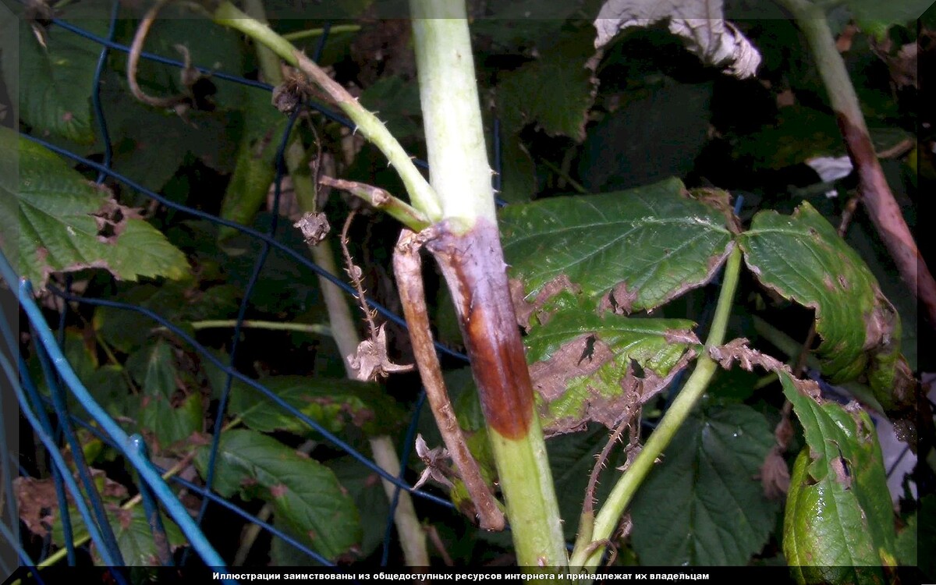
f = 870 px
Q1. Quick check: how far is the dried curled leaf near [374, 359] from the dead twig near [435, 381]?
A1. 1.6 cm

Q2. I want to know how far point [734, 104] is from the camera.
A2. 31.7 cm

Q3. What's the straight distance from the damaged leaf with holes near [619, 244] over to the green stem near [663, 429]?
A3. 5.5 cm

